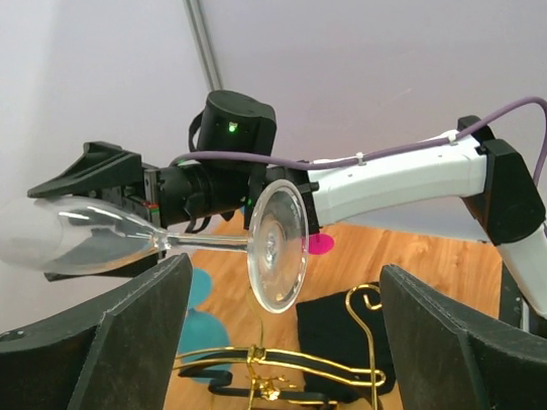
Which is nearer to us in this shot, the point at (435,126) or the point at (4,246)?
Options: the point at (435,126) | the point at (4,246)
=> the point at (4,246)
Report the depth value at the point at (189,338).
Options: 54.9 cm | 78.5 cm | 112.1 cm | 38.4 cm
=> 54.9 cm
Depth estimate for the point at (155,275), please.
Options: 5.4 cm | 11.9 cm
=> 11.9 cm
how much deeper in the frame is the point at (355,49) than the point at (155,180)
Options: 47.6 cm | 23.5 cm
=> 47.6 cm
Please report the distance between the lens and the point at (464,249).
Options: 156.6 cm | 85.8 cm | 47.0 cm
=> 85.8 cm
